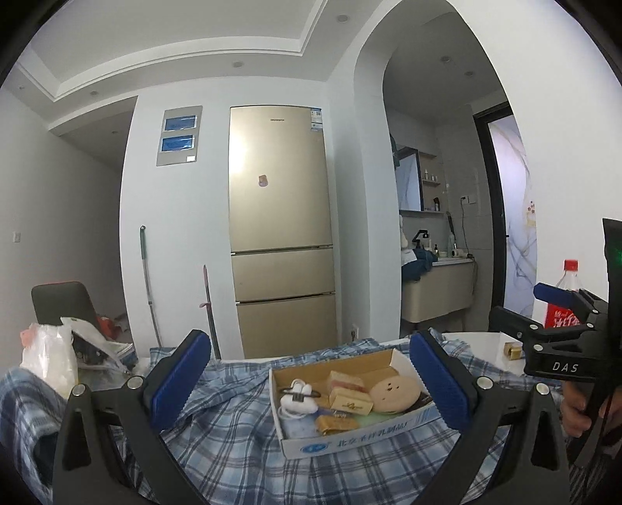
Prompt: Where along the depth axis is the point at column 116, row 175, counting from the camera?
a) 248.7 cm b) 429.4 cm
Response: a) 248.7 cm

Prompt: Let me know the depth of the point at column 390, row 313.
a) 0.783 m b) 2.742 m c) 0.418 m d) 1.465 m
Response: d) 1.465 m

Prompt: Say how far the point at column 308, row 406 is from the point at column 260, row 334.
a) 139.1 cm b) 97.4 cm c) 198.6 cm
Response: b) 97.4 cm

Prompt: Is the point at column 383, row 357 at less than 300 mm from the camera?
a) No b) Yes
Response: a) No

